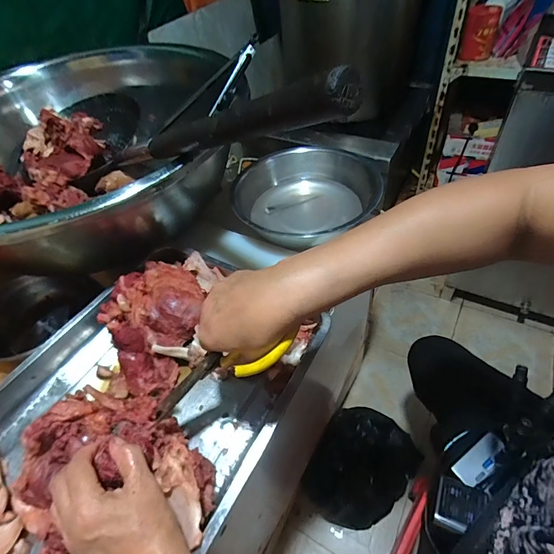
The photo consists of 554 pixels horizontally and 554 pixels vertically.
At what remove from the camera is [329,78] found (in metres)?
0.246

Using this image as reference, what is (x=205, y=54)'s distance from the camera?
0.809 m

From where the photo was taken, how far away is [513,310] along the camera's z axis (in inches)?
51.83

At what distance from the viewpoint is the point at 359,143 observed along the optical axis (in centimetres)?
136.3

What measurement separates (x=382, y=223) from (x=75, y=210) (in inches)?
14.86

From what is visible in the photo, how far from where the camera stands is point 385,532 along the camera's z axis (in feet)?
3.009

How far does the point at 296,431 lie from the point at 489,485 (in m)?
0.772

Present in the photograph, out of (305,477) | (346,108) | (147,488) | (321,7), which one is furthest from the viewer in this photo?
(321,7)

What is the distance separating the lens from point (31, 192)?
0.655m

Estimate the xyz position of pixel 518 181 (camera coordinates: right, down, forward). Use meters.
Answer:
(0.202, -0.080, 0.292)

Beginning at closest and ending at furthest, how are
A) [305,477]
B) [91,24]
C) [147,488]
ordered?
1. [147,488]
2. [305,477]
3. [91,24]

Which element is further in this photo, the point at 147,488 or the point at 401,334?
the point at 401,334

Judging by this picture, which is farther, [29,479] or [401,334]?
[401,334]

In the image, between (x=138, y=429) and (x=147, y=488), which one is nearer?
(x=147, y=488)

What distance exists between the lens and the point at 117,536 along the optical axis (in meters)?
0.286

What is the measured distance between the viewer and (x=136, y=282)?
51.5 cm

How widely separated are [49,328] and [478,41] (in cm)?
206.0

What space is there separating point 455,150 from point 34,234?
1.770 meters

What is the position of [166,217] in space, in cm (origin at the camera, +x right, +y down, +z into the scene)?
(-19.8, -10.7, 62.8)

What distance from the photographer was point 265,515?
0.955 m

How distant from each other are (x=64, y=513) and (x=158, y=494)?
3.10 inches

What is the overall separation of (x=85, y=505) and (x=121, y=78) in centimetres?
85.9

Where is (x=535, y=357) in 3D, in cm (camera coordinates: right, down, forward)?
(93.8, 29.4, 126.9)
